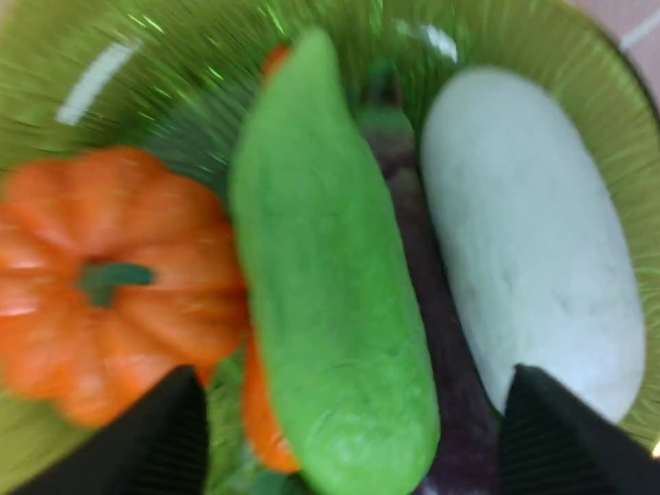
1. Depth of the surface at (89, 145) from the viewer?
~20.0 centimetres
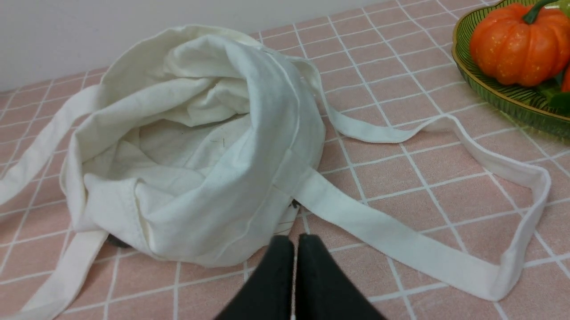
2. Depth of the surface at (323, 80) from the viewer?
~43.6 centimetres
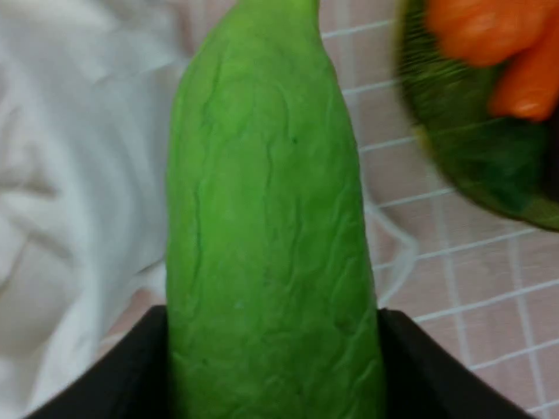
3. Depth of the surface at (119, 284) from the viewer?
~23.3 centimetres
